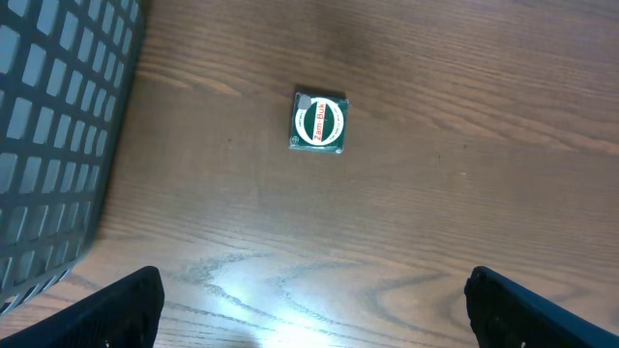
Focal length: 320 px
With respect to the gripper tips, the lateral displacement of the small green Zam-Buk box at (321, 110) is 0.011 meters to the right.
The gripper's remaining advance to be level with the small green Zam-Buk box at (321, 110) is 0.288 meters.
